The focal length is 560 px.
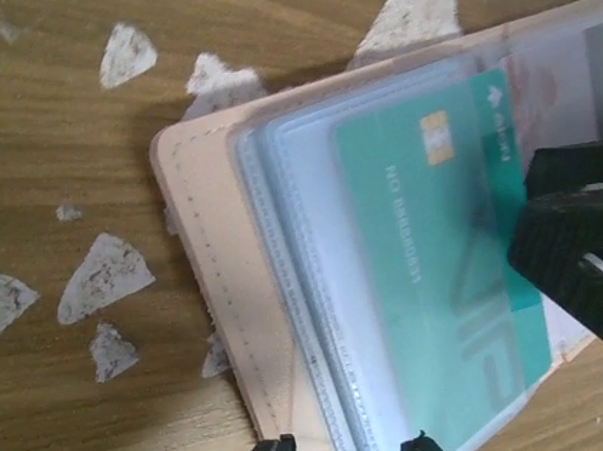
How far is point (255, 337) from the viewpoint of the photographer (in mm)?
112

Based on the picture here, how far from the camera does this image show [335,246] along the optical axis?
0.367 feet

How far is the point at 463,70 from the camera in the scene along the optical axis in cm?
13.2

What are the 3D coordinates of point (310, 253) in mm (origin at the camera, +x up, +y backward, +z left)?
(-6, -109, -2)

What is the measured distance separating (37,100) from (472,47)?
0.325 ft

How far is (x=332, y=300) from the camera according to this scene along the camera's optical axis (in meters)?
0.112

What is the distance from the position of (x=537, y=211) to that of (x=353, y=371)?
0.163 feet

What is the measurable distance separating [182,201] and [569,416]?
150 millimetres

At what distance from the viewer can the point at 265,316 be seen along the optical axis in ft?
0.369

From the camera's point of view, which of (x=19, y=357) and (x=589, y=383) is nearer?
(x=19, y=357)

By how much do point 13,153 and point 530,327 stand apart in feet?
0.423

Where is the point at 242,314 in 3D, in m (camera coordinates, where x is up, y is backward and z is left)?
(-0.018, -0.110, 0.012)

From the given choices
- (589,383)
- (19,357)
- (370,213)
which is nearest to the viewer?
(19,357)

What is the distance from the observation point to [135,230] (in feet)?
0.336

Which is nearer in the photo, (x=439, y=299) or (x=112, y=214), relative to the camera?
(x=112, y=214)

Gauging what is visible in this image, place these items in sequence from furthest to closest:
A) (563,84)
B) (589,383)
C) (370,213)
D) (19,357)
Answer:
(589,383)
(563,84)
(370,213)
(19,357)

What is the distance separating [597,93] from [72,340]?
158 millimetres

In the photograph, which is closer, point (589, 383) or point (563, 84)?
point (563, 84)

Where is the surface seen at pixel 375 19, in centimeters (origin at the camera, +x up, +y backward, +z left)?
(4.6, -12.8, -1.7)

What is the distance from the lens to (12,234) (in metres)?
0.093

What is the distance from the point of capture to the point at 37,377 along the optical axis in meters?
0.095

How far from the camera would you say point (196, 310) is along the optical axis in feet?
0.358
